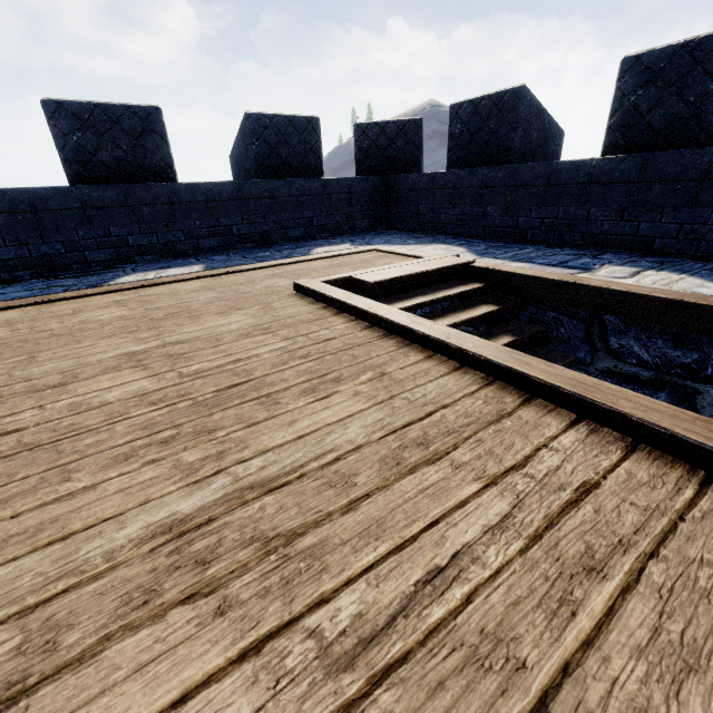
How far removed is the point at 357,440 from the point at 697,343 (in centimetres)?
298

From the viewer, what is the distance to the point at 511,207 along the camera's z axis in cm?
514

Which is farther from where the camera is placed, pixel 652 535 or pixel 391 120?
pixel 391 120

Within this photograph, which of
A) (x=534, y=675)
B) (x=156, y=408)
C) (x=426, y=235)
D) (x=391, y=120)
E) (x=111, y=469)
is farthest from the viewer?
(x=391, y=120)

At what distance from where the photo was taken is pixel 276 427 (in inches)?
55.1

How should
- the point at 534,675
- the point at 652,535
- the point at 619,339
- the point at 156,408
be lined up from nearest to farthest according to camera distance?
the point at 534,675, the point at 652,535, the point at 156,408, the point at 619,339

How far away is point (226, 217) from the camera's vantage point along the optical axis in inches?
225

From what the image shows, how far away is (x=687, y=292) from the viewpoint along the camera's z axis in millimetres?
2705

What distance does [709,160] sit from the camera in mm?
3404

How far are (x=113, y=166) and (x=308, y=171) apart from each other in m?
3.01

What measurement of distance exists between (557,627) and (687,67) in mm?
5282

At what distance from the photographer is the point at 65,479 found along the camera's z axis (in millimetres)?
1189

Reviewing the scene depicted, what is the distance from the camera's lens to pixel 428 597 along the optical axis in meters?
0.80

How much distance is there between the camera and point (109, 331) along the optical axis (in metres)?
2.52

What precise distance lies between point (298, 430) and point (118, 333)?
72.6 inches

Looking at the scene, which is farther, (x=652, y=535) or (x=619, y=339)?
(x=619, y=339)

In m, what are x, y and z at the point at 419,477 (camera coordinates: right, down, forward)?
(0.20, 0.38, 1.13)

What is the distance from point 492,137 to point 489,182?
27.7 inches

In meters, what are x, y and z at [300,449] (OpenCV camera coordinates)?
(-0.20, 0.33, 1.27)

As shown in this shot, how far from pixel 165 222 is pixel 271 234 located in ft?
5.38

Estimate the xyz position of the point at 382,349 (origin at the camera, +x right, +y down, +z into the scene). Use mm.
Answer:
(149, -41, 2025)

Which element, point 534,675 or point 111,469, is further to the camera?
point 111,469

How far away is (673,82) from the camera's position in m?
3.65
